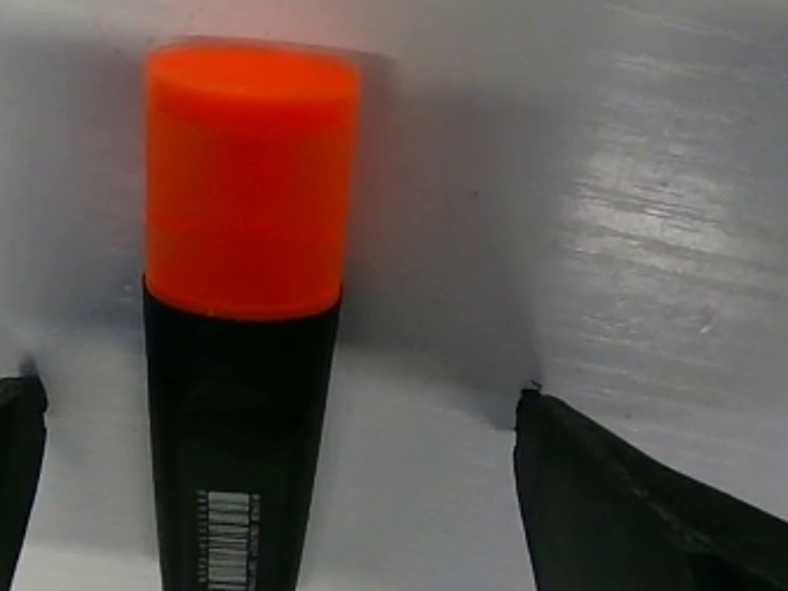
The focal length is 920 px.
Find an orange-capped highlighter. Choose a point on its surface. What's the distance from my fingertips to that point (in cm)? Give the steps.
Where the fingertips would meet: pixel (272, 407), depth ≈ 14.9 cm
Orange-capped highlighter: pixel (249, 120), depth ≈ 10.8 cm
Forward = object depth − fingertip depth = 10.8 − 14.9 = -4.1 cm
Right of the fingertips ≈ -0.1 cm
Down from the fingertips ≈ -3.8 cm
Distance = √(forward² + right² + down²) = √((-4.1)² + (-0.1)² + (-3.8)²) = 5.6 cm
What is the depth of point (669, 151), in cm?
12.6
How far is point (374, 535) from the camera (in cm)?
16.8
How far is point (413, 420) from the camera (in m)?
0.153
